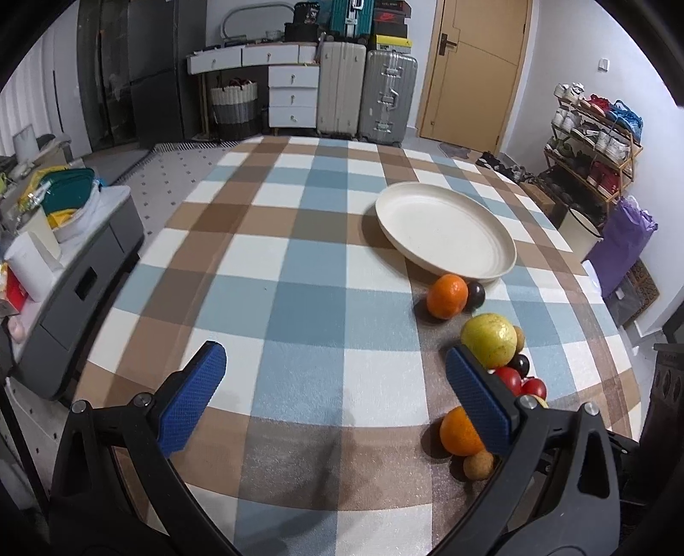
I'd like the distance from the camera to the surface at (546, 275).
a: 0.30 meters
b: 0.16 meters
c: 0.55 meters
d: 0.09 meters
-> a: 0.30 meters
how far is the surface at (364, 115) from the surface at (494, 187) in real life
a: 6.08 meters
b: 1.45 meters
c: 2.97 meters
d: 12.48 meters
-> b: 1.45 meters
Work out how far the surface at (535, 161) is from the camera's viewpoint.
a: 0.90 meters
b: 1.65 meters
-> b: 1.65 meters
0.11 meters — is the surface at (473, 329) closer than that to the camera?
a: No
b: Yes
-> a: No
Say how far the surface at (546, 275) is from the surface at (535, 161).
a: 1.07 meters
b: 4.44 meters
c: 2.17 meters
-> c: 2.17 meters
distance from camera to the surface at (414, 122)?
a: 3.86 meters
b: 2.04 meters
-> b: 2.04 meters
